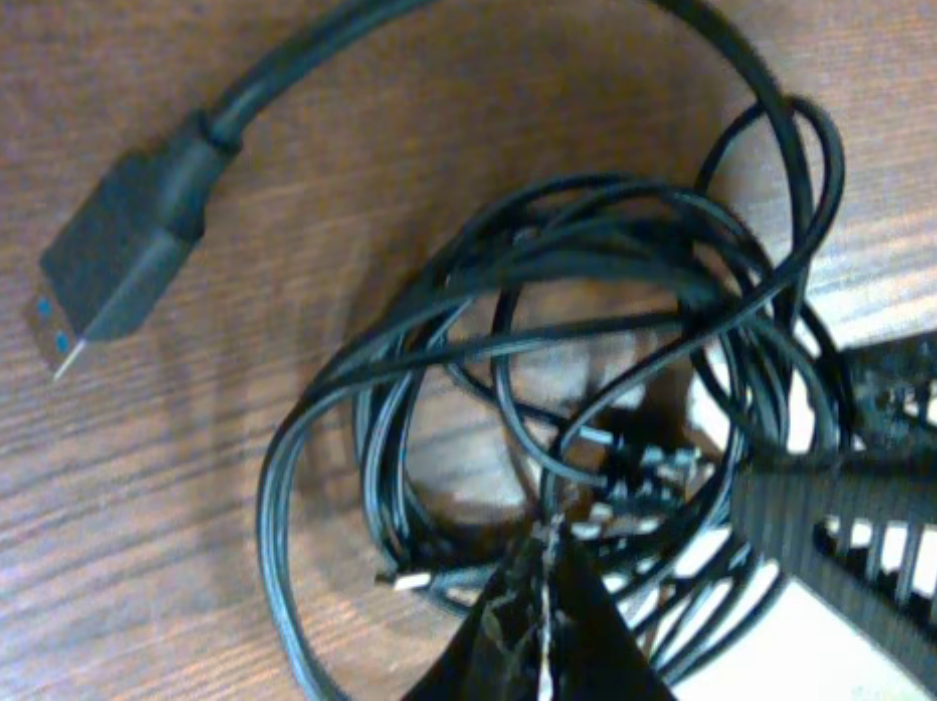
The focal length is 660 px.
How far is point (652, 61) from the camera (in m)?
0.14
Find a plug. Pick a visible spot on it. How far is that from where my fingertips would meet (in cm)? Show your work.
Where the fingertips would meet: at (555, 571), depth ≈ 9.5 cm
Plug: at (115, 256), depth ≈ 9.5 cm
Ahead = object depth - fingertip depth = 9.5 - 9.5 = 0.0 cm
Right of the fingertips ≈ -6.4 cm
Down from the fingertips ≈ -4.6 cm
Distance = √(ahead² + right² + down²) = √(0.0² + (-6.4)² + (-4.6)²) = 7.9 cm
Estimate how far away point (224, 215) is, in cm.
10.8
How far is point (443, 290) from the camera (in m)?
0.11
